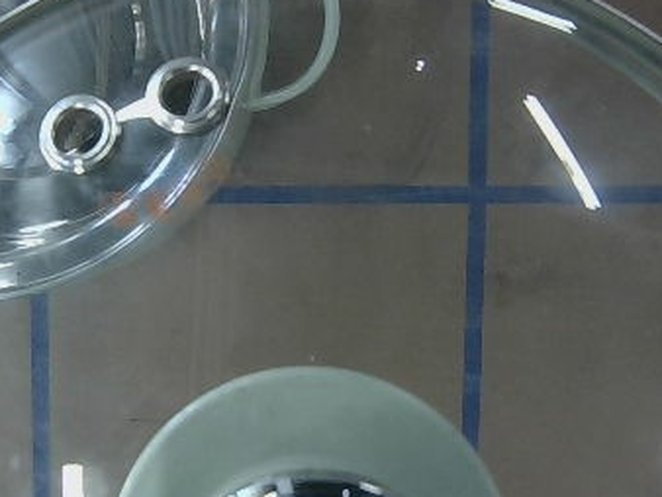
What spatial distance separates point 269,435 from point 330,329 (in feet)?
1.146

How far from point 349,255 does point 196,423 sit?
350 mm

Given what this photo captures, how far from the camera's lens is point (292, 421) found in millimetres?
149

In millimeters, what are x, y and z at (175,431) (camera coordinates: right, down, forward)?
(-26, 31, 150)

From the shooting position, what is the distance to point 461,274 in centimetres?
50.7

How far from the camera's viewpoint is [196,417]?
0.493 feet

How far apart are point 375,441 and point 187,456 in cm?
3.1

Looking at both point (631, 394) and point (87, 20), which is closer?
point (87, 20)

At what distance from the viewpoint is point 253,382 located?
0.151 meters

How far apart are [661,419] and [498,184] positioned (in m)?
0.146

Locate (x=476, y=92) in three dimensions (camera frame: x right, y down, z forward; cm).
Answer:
(8.1, -8.7, 52.0)

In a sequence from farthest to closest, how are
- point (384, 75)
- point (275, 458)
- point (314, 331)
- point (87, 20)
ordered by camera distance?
1. point (314, 331)
2. point (384, 75)
3. point (87, 20)
4. point (275, 458)

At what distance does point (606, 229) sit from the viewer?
0.507 metres

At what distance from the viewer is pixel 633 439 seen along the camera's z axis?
19.54 inches

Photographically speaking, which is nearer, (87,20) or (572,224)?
(87,20)

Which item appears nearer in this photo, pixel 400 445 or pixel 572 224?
pixel 400 445

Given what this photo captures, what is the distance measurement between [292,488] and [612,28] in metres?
0.116

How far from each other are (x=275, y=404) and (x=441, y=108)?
372 millimetres

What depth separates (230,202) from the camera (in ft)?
1.497

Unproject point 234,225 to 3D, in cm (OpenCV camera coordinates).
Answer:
(-5.0, -1.2, 46.4)

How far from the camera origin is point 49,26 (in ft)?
0.609

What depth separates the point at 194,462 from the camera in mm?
148

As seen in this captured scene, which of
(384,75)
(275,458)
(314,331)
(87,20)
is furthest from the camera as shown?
(314,331)
